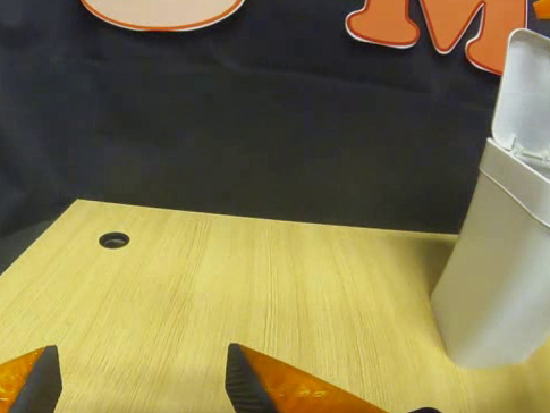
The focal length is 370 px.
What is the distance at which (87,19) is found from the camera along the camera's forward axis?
398 millimetres

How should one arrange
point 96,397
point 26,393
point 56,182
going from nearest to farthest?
point 26,393 → point 96,397 → point 56,182

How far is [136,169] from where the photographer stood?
0.560m

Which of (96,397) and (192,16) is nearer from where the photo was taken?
(96,397)

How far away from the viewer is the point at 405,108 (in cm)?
53.2

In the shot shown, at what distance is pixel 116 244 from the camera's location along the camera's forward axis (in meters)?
0.499

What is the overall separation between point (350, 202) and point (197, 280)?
12.41 inches

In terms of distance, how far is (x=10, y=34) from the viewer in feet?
1.228

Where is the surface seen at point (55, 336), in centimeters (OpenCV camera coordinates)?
(-22.7, 16.8, 31.9)

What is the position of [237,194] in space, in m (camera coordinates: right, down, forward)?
(-0.063, -0.023, 0.610)

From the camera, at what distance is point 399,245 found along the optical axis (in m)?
0.633

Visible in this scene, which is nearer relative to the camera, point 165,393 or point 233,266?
point 165,393

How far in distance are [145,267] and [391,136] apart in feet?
1.440

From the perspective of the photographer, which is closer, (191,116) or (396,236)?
(191,116)

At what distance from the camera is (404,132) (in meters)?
0.558

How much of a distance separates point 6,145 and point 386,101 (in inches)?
24.08

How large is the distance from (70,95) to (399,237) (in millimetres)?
628

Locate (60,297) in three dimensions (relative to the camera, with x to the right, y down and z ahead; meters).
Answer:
(-0.254, 0.133, 0.375)

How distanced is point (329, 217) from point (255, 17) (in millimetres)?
392

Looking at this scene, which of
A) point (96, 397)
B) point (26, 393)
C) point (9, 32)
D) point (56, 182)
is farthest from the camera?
point (56, 182)

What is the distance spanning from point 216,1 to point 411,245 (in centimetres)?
54.5

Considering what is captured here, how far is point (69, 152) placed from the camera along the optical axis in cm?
52.4

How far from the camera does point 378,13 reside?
436 millimetres
